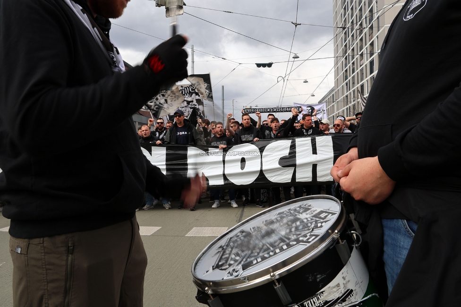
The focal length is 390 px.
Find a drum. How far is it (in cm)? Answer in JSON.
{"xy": [286, 260], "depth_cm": 90.4}
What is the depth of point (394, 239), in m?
0.86
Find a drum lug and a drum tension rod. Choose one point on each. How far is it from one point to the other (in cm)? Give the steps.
Drum lug: at (281, 291), depth ~ 90.6 cm
Drum tension rod: at (342, 248), depth ~ 93.1 cm
Difference in the image plane ~ 17.5 cm
Depth difference = 93.1 - 90.6 = 2.5 cm
Straight-line distance = sqrt(difference in the image plane**2 + depth difference**2) = sqrt(17.5**2 + 2.5**2) = 17.7 cm
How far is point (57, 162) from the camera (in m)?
0.79
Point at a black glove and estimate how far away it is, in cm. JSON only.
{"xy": [168, 61], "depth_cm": 74.6}
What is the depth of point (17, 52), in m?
0.71
